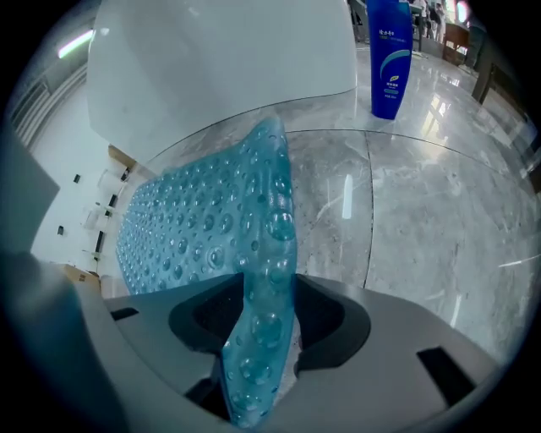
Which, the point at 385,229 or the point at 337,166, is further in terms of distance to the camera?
the point at 337,166

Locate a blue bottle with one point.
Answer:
(390, 58)

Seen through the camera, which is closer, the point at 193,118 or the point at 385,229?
the point at 385,229

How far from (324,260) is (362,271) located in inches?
1.38

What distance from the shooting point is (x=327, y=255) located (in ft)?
0.34

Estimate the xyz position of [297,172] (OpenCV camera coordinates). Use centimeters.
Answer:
(3.2, -4.9, 14.8)

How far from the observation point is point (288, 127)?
7.49 inches

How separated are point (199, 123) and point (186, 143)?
8.7cm

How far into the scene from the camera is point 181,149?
362 millimetres

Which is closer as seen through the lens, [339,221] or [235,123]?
[339,221]

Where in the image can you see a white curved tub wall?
[221,58]

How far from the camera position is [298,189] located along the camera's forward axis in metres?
0.14

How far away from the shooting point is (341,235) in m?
0.11

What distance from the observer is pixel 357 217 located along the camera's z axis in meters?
0.11

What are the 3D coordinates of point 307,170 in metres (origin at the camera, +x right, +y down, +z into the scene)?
(0.043, -0.051, 0.144)

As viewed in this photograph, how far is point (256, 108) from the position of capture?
0.26 meters

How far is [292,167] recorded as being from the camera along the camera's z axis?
0.15 m

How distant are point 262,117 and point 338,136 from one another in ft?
0.56

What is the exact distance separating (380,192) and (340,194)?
1.71 inches
